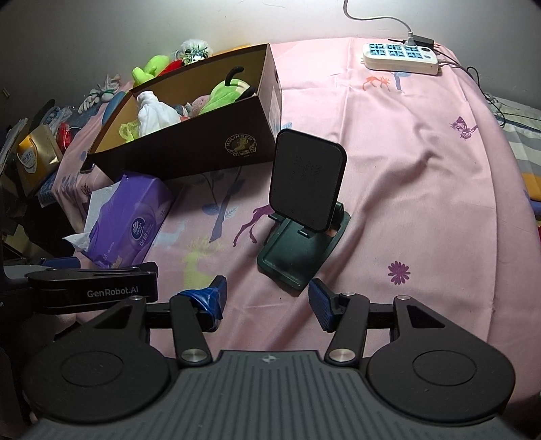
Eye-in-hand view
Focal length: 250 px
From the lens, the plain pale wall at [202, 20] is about 55.6 centimetres away.
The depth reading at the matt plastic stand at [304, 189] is 22.2 centimetres.
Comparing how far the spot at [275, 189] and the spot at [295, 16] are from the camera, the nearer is the spot at [275, 189].
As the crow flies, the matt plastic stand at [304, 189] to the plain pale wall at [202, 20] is 69.8 centimetres.
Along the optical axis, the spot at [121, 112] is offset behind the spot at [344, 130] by 7.7 centimetres.
